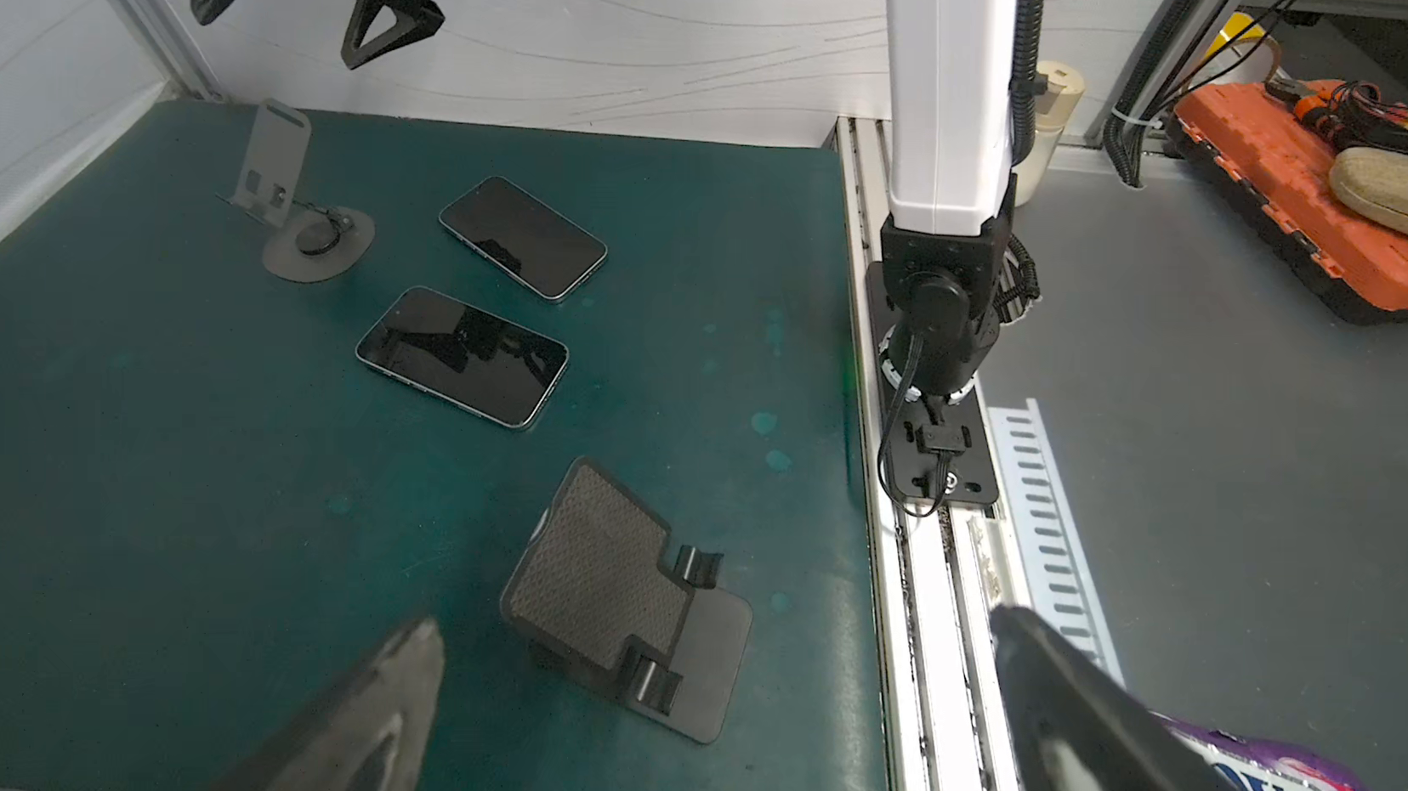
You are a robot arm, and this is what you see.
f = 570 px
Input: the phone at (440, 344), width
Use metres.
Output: 0.070
